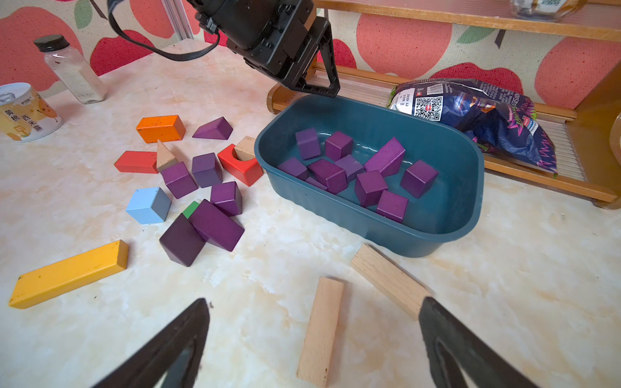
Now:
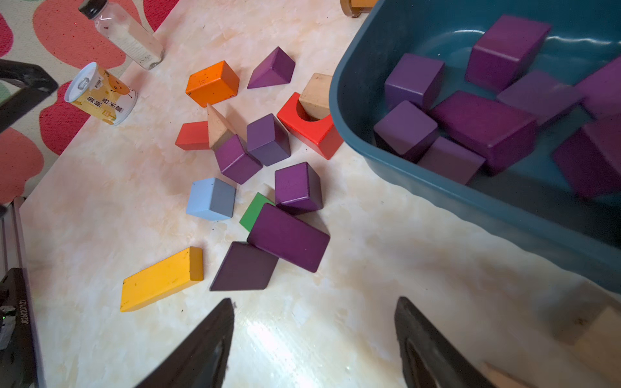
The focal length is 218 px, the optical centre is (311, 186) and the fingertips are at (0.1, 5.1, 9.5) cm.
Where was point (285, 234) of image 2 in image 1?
[215, 222]
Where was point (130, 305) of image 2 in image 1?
[27, 296]
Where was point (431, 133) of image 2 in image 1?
[304, 172]
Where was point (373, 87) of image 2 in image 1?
[279, 148]
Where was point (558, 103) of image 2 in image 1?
[355, 168]
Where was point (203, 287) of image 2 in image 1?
[126, 274]
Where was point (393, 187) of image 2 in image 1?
[286, 202]
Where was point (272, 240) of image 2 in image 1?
[205, 224]
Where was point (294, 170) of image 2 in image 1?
[226, 185]
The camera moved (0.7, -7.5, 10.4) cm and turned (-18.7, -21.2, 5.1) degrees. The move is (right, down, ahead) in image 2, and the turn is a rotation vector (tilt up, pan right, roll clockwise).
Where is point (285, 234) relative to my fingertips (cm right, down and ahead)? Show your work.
Match in image 1: (215, 222)
Lens distortion: small
Corrected for the turn = (215, 222) rotated by (18.7, 21.2, -5.1) degrees = (302, 154)
Shift in y = 154 - 234 = -80 px
Pixels from centre = 154 - 186 = -32 px
Depth = (focal length * move down - pixels from centre * move ahead) / shift = (218 * (-7.5) - (-32) * 10.4) / (-80) = (-1635 - (-332.8)) / (-80) = -1302.2 / (-80) = 16.3 cm
Right of the camera ~ -2.0 cm
Down from the camera ~ 3.4 cm
From the fingertips = (right, down, depth) - fingertips = (-2.0, 3.4, 16.3) - (0.1, 5.1, 9.5) = (-2.1, -1.7, 6.8) cm
Between the fingers? no
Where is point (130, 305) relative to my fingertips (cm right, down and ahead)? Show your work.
Match in image 1: (27, 296)
Lens distortion: small
Corrected for the turn = (27, 296) rotated by (18.7, 21.2, -5.1) degrees = (196, 212)
Shift in y = 212 - 305 = -93 px
Pixels from centre = 212 - 186 = 26 px
Depth = (focal length * move down - pixels from centre * move ahead) / shift = (218 * (-7.5) - 26 * 10.4) / (-93) = (-1635 - 270.4) / (-93) = -1905.4 / (-93) = 20.5 cm
Right of the camera ~ -17.1 cm
Down from the camera ~ 10.5 cm
From the fingertips = (right, down, depth) - fingertips = (-17.1, 10.5, 20.5) - (0.1, 5.1, 9.5) = (-17.2, 5.4, 11.0) cm
Between the fingers? no
